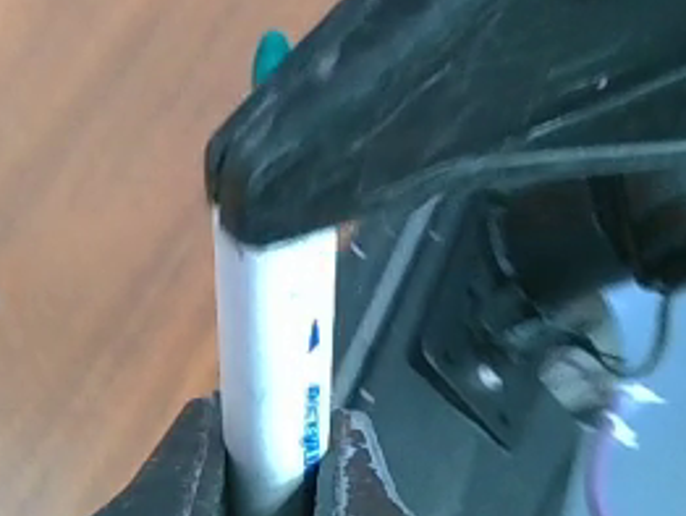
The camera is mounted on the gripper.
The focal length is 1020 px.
- Judging by depth only, is the spot at pixel (x=506, y=166) nearer to the viewer than the spot at pixel (x=386, y=326)?
- yes
- At what distance from the camera does the spot at pixel (x=488, y=6) appear?
- 85 millimeters
- Find the distance between the spot at pixel (x=504, y=394) and the camera.
- 454 millimeters
- Need depth of the spot at pixel (x=380, y=480) from the camera.
- 112 millimeters
- Would you say the spot at pixel (x=265, y=276) lies more than 50 millimeters from where the camera is?
- yes
